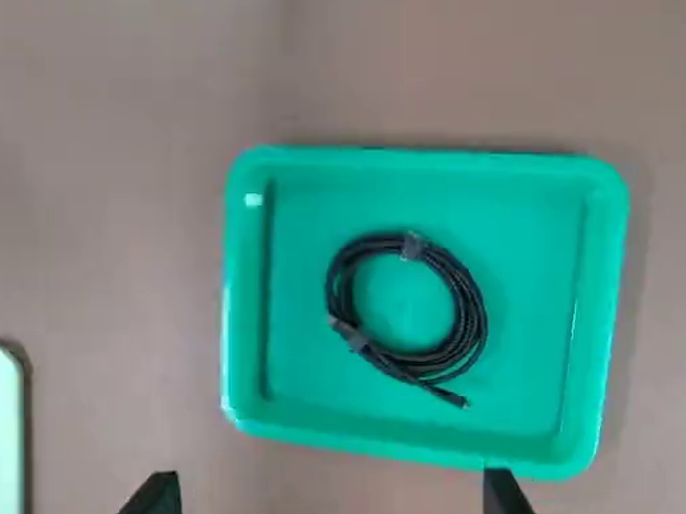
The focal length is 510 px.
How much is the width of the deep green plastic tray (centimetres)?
33.6 centimeters
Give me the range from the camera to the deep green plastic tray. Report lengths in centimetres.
44.7 centimeters
